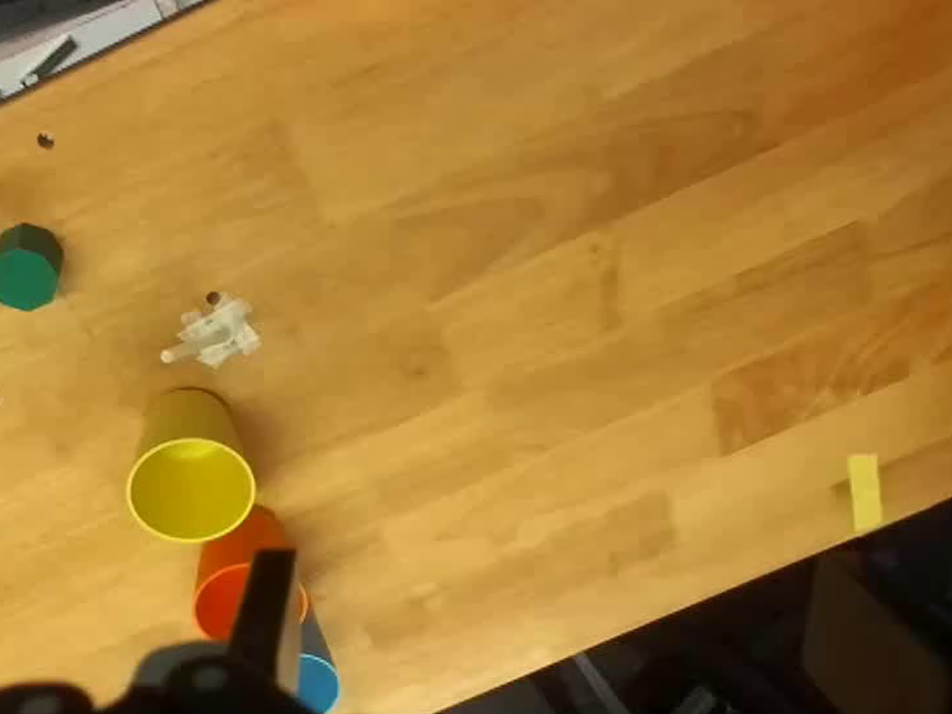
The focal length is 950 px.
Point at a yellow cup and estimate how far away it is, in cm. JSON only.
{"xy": [191, 485], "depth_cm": 63.2}
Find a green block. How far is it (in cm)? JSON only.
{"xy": [24, 271], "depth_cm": 53.6}
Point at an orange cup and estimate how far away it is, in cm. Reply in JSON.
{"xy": [226, 554], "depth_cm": 63.3}
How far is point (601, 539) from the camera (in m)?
0.775
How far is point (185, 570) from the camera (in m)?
0.722
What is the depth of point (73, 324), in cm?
59.8
